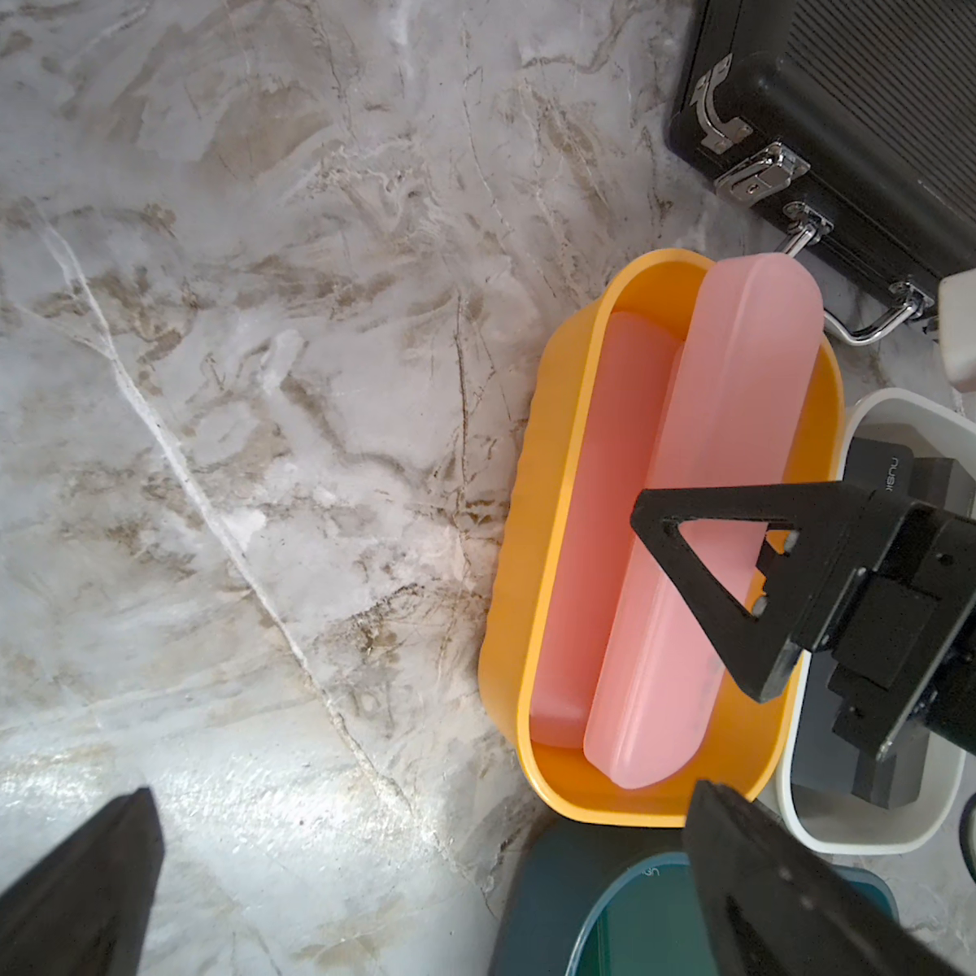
[request] Can you tell me the distance from the gripper's fingers to the yellow tub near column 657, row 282?
[reply] Close to 10 inches.
[request] How far must the end effector travel sideways and vertically to aim directly at the pink case near column 750, row 350?
[reply] 5 inches to the right and 2 inches up, then it's aligned.
[request] remaining fingertip advance to the pink case near column 750, row 350?
[reply] 6 inches in the pointing direction.
